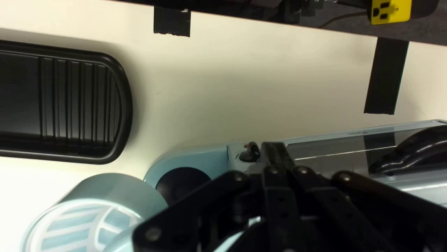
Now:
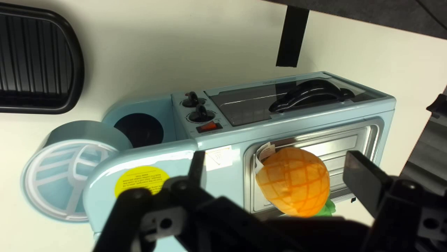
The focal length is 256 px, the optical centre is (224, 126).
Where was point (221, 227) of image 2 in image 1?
on the gripper
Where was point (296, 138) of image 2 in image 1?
hidden
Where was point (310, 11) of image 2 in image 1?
[411, 42]
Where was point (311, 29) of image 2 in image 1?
[413, 66]
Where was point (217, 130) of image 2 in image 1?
hidden
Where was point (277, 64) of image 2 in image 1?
[365, 111]
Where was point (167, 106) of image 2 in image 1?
[221, 159]
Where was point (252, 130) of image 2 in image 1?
hidden
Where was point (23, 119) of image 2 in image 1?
[69, 168]
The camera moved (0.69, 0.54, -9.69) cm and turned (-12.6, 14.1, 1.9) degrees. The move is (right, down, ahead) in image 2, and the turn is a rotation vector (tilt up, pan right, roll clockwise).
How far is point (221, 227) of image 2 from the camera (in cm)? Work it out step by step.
In image 1: it moves with the camera, so can't triangulate
Estimated depth ≈ 8.5 cm
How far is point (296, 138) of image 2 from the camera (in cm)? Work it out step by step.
In image 1: hidden, so can't triangulate
Estimated depth ≈ 34.2 cm
